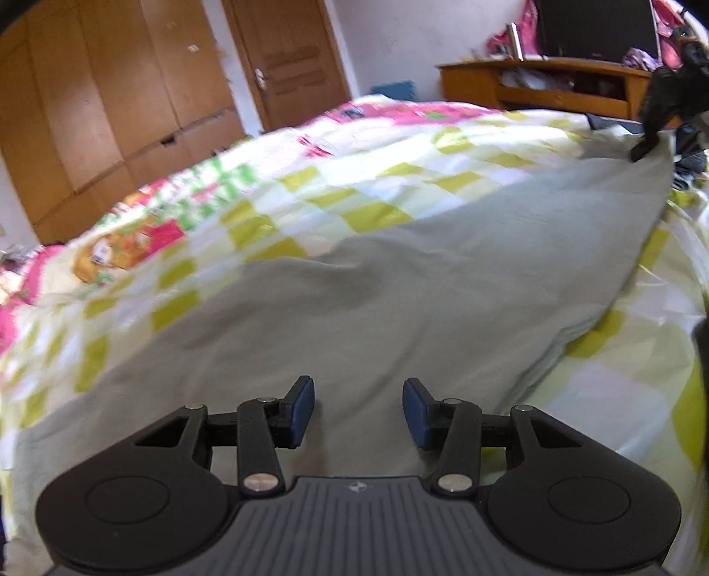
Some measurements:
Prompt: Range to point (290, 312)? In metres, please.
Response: Around 0.202 metres.

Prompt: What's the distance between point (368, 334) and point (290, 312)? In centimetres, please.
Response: Just about 5.4 centimetres.

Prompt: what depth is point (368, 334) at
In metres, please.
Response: Maybe 0.178 metres.

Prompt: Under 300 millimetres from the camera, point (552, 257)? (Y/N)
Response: Y.

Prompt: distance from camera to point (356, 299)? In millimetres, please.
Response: Point (356, 299) sits about 197 millimetres away.

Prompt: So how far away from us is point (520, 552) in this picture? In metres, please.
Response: Looks like 0.039 metres.

